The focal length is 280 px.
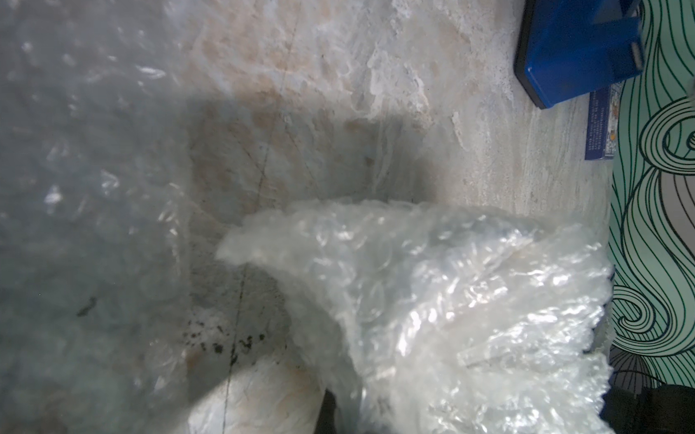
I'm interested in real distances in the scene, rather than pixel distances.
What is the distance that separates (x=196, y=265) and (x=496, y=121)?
220mm

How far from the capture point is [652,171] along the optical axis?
49.0 centimetres

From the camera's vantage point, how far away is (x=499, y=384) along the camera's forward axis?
98 mm

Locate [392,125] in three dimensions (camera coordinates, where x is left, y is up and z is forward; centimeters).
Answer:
(-2.4, 4.4, 14.5)

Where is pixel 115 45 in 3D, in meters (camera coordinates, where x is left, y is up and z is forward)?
(0.063, 0.044, 0.079)

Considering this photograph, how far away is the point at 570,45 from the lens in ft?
0.654

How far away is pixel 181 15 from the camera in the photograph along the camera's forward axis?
88mm

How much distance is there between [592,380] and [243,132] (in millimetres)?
169

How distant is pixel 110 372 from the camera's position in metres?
0.081

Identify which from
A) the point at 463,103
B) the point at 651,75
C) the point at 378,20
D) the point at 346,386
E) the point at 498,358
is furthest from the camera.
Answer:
the point at 651,75

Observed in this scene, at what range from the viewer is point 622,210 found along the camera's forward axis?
53.4 centimetres

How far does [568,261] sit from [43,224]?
0.548 feet

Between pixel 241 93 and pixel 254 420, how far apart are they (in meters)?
0.117

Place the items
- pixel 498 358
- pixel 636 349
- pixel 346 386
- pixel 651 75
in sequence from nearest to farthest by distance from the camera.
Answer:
pixel 346 386 < pixel 498 358 < pixel 651 75 < pixel 636 349

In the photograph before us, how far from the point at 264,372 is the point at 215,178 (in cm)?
7.3

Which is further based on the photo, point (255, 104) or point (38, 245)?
point (255, 104)

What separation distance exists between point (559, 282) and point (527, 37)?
0.204m

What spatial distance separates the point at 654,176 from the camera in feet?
1.607

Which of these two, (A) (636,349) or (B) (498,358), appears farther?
(A) (636,349)

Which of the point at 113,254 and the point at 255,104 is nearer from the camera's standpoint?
the point at 113,254

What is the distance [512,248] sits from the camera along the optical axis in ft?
0.316

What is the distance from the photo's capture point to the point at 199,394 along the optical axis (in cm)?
9.5

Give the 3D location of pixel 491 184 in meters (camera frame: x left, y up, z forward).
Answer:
(-0.113, 0.024, 0.215)
